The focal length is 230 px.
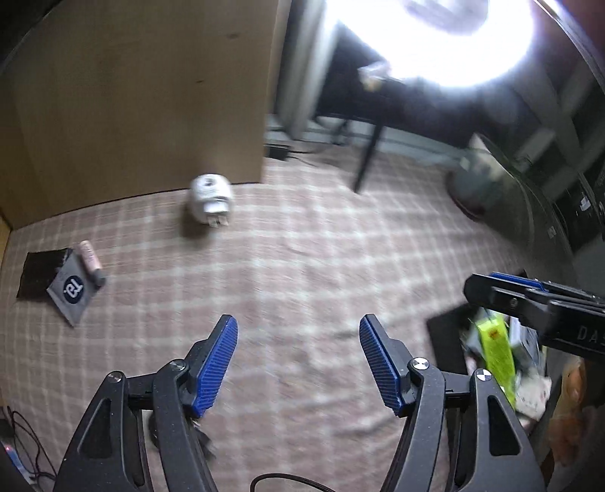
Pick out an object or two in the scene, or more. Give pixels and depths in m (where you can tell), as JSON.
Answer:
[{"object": "white plug adapter", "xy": [210, 199], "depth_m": 0.237}, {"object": "dark grey card", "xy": [74, 291]}, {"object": "yellow-green tube", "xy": [495, 352]}, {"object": "wooden panel", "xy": [144, 95], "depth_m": 0.168}, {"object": "small pinkish cylinder", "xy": [91, 261]}]

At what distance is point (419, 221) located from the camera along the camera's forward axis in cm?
35.6

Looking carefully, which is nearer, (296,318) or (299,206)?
(296,318)

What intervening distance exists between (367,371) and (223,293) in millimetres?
185

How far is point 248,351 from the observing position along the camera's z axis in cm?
22.2

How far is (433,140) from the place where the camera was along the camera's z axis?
477 millimetres

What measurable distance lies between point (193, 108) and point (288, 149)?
0.169 m

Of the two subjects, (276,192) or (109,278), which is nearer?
(109,278)

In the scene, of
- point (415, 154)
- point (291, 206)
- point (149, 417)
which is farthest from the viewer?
point (415, 154)

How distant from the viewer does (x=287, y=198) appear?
318 mm

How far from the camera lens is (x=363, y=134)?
1.369 feet

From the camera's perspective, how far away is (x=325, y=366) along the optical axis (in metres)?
0.229

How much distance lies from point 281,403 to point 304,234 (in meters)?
0.203

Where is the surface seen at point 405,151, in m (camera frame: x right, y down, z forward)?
(0.242, -0.231, 0.449)

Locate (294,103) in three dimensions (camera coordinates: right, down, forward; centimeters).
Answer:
(-0.7, -24.8, 32.6)

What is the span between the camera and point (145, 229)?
0.835ft

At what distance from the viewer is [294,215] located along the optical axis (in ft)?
1.007

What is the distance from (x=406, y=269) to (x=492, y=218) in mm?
381
